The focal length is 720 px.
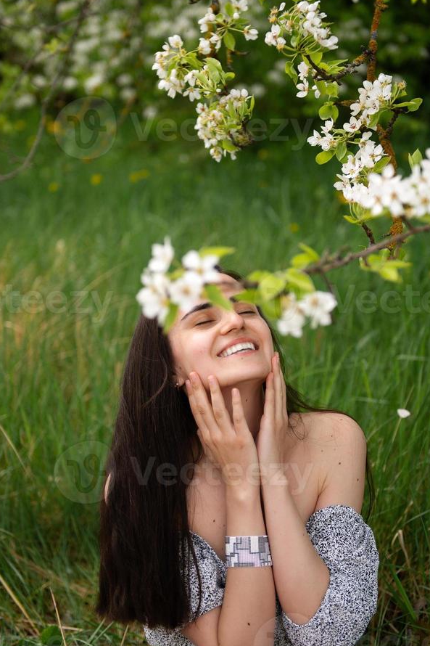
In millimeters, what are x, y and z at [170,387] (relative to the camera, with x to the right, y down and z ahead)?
(-93, 137, 1520)

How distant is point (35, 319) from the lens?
2.99 meters

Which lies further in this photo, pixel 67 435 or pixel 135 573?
pixel 67 435

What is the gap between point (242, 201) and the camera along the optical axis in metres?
4.41

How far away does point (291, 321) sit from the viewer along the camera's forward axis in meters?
0.80

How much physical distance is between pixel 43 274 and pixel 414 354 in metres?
1.93

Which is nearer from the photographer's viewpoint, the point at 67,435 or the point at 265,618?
the point at 265,618

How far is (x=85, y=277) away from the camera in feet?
11.0

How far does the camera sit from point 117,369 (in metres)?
2.68

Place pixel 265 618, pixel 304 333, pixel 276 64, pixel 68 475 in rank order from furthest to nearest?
pixel 276 64, pixel 304 333, pixel 68 475, pixel 265 618

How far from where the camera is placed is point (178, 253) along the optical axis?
3.65 meters

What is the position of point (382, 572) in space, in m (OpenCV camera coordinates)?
(0.44, 0.65, 1.89)

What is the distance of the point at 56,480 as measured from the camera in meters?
2.27

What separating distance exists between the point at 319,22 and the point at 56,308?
2.10m

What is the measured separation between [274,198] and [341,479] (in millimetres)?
3211

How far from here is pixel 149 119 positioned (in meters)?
5.19

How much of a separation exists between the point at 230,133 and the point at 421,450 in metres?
1.07

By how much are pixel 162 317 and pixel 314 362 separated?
1.87 metres

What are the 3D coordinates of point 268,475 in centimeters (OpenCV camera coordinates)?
(10, 28, 134)

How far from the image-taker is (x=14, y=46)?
6092 millimetres

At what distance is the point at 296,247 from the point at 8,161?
3173 mm

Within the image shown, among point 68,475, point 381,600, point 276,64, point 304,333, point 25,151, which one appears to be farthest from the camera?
point 25,151
